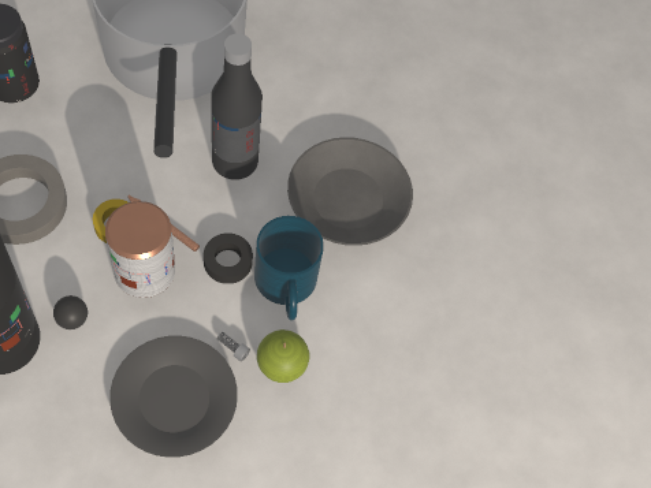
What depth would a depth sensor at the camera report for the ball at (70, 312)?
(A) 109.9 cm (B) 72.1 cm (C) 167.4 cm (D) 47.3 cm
(A) 109.9 cm
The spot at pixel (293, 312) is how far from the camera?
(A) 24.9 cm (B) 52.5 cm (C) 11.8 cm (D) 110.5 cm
(D) 110.5 cm
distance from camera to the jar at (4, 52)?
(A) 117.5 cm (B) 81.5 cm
(A) 117.5 cm
